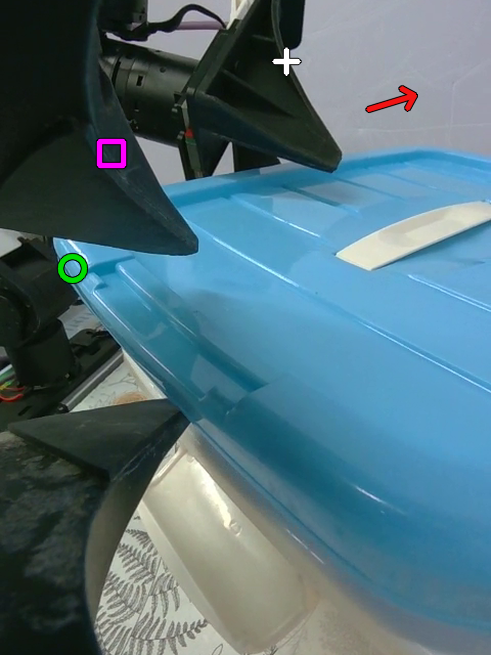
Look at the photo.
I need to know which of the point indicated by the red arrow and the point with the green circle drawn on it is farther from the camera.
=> The point indicated by the red arrow.
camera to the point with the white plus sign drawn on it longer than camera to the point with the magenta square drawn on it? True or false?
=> True.
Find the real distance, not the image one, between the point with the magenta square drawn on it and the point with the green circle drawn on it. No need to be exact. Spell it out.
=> Eleven centimetres.
